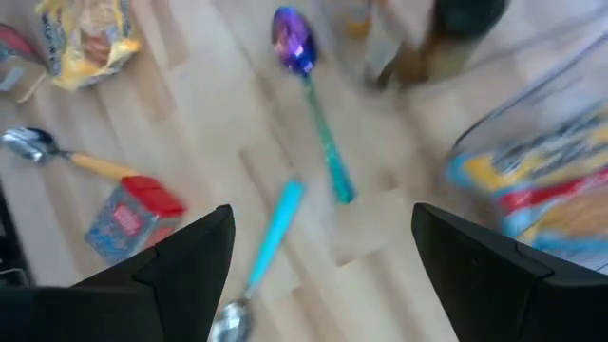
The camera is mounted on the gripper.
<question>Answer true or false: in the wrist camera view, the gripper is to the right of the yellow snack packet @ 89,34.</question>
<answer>True</answer>
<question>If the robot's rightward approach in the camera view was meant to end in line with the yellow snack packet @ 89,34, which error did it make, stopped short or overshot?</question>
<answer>Overshot</answer>
